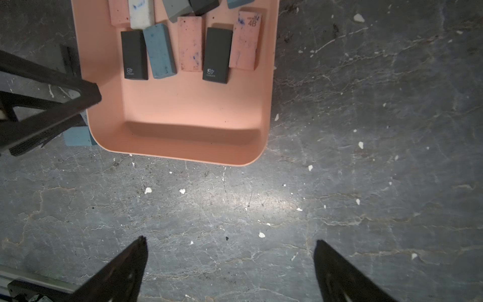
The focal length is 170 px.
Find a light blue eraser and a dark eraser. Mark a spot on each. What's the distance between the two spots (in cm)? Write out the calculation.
Light blue eraser: at (156, 34), depth ≈ 17.4 cm
Dark eraser: at (134, 54), depth ≈ 18.5 cm
Gap in the image plane ≈ 3.2 cm
Depth gap = 18.5 − 17.4 = 1.1 cm
Distance = √(gap in the image plane² + depth gap²) = √(3.2² + 1.1²) = 3.4 cm
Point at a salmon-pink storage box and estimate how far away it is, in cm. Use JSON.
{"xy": [182, 116], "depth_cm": 20.0}
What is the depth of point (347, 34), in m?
0.152
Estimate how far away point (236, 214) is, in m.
0.215
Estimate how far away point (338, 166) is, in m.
0.178
